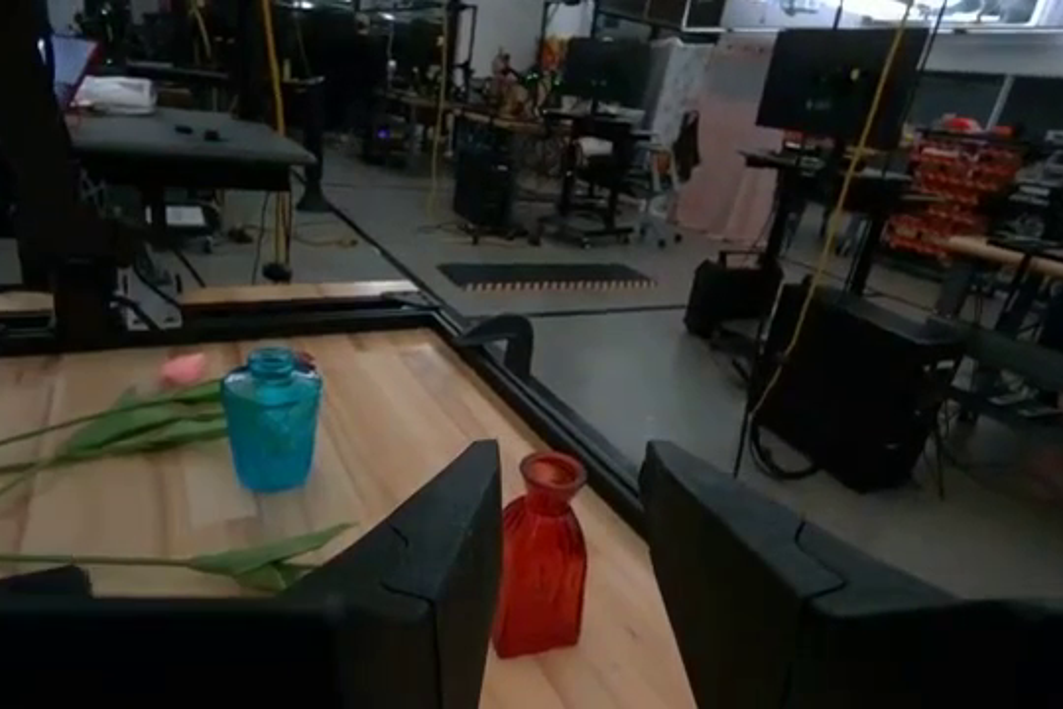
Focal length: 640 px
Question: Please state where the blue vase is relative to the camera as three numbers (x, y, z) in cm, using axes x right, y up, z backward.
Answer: (-16.9, -2.0, -44.1)

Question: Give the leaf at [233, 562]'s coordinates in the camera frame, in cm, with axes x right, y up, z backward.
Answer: (-17.4, -12.5, -39.0)

